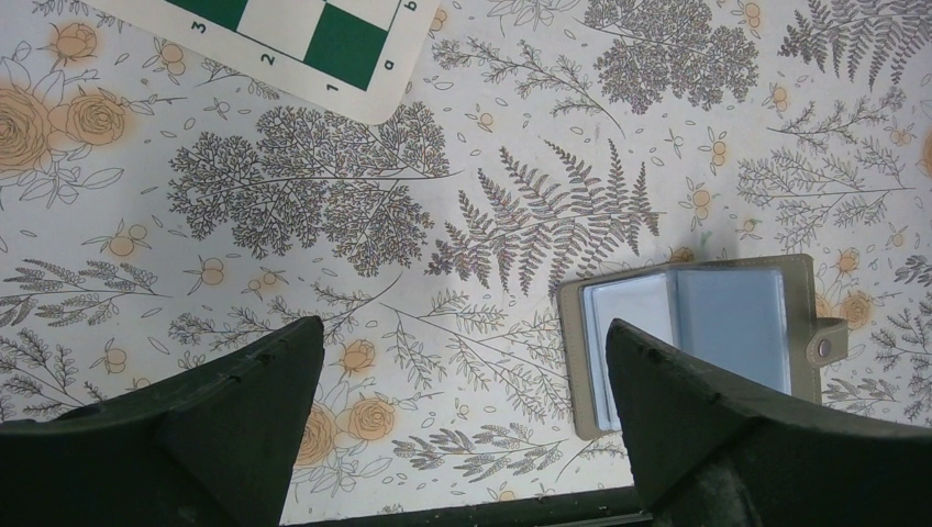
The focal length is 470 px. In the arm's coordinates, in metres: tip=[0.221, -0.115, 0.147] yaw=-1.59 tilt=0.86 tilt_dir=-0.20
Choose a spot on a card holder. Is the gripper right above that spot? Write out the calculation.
Card holder: pixel (817, 335)
Spot straight below the gripper: (416, 291)
Offset right in the picture ≈ 0.207 m
Offset up in the picture ≈ -0.020 m
Picture right, in the arm's axes = (cos(yaw), sin(yaw)) = (cos(-1.59), sin(-1.59)) = (-0.019, -1.000)
Picture up, in the arm's axes = (-sin(yaw), cos(yaw)) = (1.000, -0.019)
Move = offset right * picture right + offset up * picture up = 0.207 * (-0.019, -1.000) + (-0.020) * (1.000, -0.019) = (-0.024, -0.207) m
Goal = tip + move = (0.221, -0.115) + (-0.024, -0.207) = (0.197, -0.322) m
Length of the move = sqrt((-0.024)^2 + (-0.207)^2) = 0.208 m
Lined up (within 0.02 m)? 0.208 >= 0.02, so no
